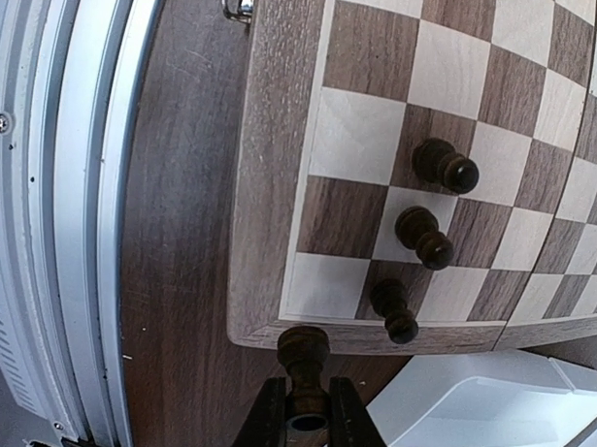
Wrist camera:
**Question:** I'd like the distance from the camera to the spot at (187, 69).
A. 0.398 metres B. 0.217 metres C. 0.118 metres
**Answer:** C. 0.118 metres

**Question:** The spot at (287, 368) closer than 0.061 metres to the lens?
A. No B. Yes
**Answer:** A. No

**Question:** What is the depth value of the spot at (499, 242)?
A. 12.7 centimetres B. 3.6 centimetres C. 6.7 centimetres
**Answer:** A. 12.7 centimetres

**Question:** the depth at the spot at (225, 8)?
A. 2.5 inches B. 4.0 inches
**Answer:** B. 4.0 inches

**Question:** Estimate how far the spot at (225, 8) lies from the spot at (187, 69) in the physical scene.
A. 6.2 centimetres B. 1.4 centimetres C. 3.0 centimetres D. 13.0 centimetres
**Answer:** C. 3.0 centimetres

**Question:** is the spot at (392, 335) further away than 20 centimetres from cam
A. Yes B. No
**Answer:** B. No

